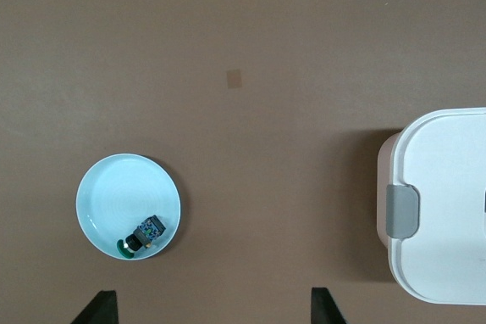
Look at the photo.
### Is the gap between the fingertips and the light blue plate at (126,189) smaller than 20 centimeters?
no

